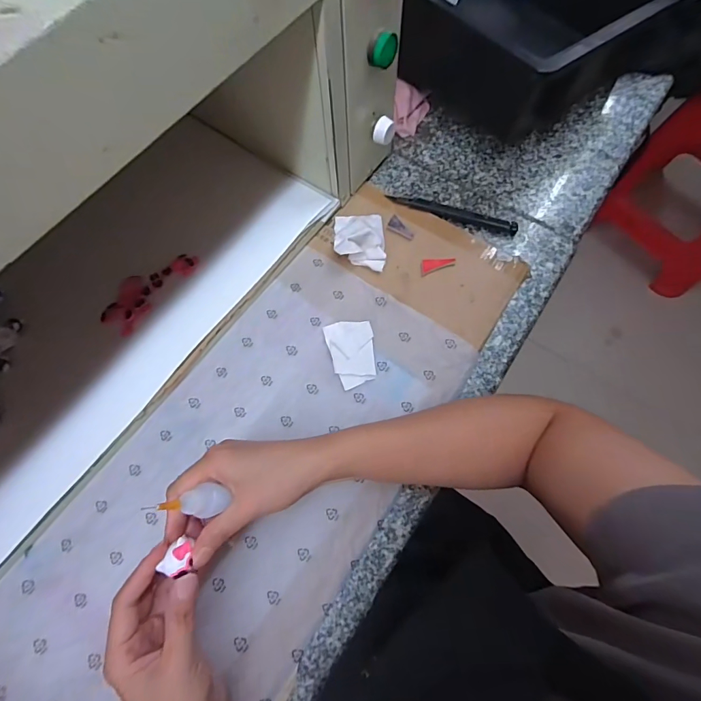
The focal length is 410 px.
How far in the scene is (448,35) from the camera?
43.8cm

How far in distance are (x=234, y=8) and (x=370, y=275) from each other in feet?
0.837

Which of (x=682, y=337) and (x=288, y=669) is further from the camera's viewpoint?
(x=682, y=337)

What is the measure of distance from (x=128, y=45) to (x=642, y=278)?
60.81 inches

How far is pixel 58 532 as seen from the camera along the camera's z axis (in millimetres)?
359

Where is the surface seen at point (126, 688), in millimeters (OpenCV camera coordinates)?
(-138, 209, 253)

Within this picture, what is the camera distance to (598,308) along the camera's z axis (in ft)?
4.373

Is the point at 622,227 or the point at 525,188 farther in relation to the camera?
the point at 622,227

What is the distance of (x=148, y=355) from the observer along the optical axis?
16.43 inches

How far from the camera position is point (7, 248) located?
0.663 feet

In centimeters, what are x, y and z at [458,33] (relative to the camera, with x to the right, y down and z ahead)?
(11.2, -33.0, 42.8)

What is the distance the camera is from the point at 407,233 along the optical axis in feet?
1.518

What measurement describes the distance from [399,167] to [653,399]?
1295 millimetres

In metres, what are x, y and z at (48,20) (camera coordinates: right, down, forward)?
(-0.126, -0.137, 0.171)

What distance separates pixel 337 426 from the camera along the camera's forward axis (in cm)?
38.7

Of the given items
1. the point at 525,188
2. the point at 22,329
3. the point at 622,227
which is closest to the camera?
the point at 22,329

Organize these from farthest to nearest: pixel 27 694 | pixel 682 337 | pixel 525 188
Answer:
pixel 682 337
pixel 525 188
pixel 27 694

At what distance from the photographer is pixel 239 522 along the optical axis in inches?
11.20

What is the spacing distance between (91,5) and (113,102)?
3.8 centimetres

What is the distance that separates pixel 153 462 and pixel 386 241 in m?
0.328

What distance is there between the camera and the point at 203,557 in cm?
28.0

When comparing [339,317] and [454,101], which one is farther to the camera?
[454,101]

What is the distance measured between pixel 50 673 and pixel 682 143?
63.84 inches
